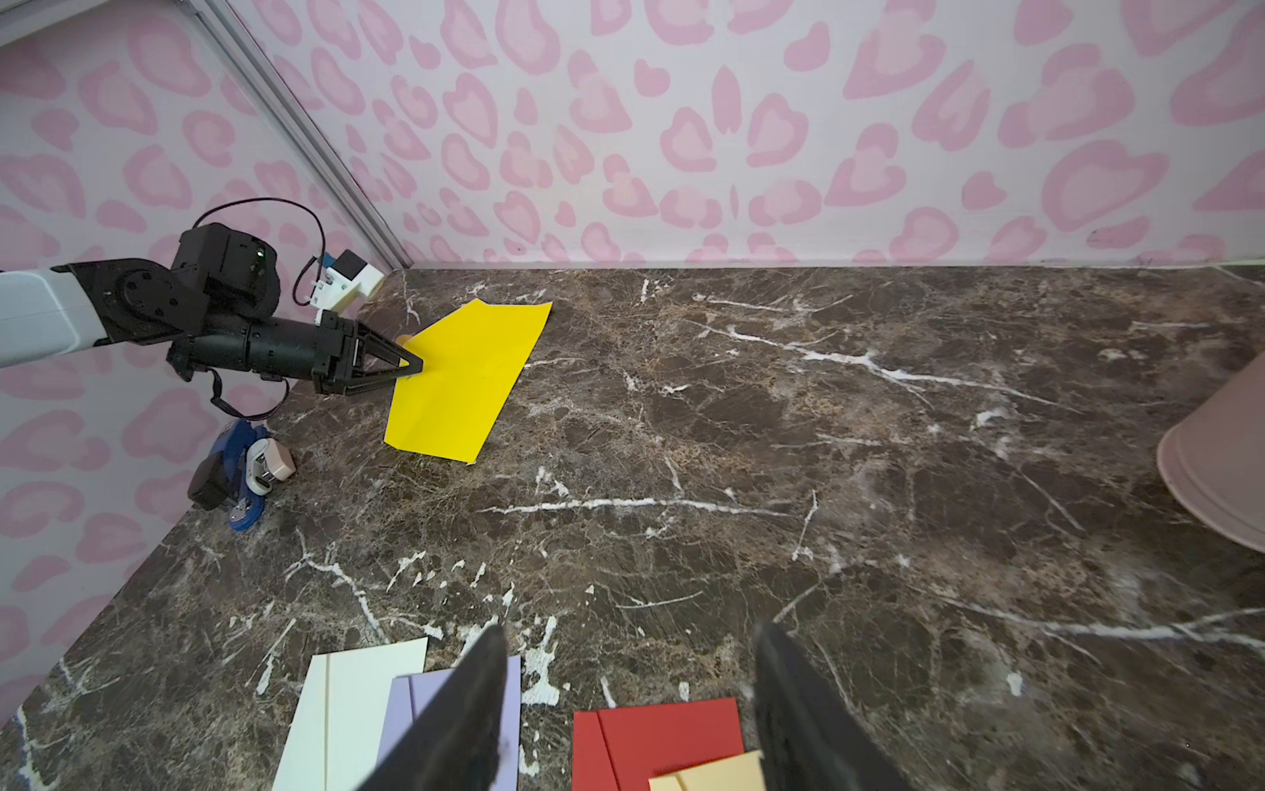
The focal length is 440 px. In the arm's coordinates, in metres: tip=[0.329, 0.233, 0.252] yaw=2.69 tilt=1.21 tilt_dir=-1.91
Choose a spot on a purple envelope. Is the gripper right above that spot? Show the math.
Purple envelope: at (415, 690)
Spot straight below the gripper: (739, 763)
Error right in the image ≈ -0.239 m
Error up in the image ≈ 0.044 m
Image right, in the arm's axes = (cos(yaw), sin(yaw)) = (cos(2.69), sin(2.69)) = (-0.900, 0.436)
Image up, in the arm's axes = (-sin(yaw), cos(yaw)) = (-0.436, -0.900)
Move = error right * image right + error up * image up = -0.239 * (-0.900, 0.436) + 0.044 * (-0.436, -0.900) = (0.196, -0.144) m
Target = tip + move = (0.329, 0.233) + (0.196, -0.144) = (0.525, 0.089) m
Length of the move = sqrt(0.196^2 + (-0.144)^2) = 0.243 m
Lined up (within 0.02 m)? 0.243 >= 0.02, so no
